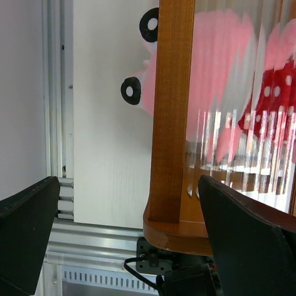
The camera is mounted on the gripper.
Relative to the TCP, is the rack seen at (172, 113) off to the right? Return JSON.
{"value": true}
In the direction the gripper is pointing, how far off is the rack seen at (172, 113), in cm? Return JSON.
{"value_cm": 2.9}
